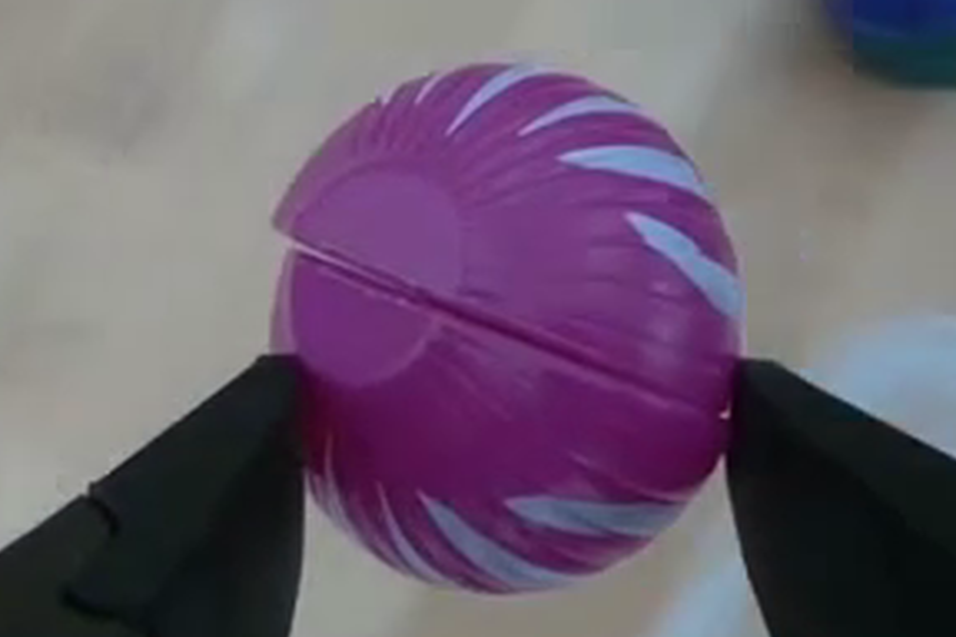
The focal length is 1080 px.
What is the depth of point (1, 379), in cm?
24.8
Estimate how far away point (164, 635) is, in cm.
6.0
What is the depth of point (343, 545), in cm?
24.5
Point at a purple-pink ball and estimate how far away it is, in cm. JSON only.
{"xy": [512, 300], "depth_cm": 9.7}
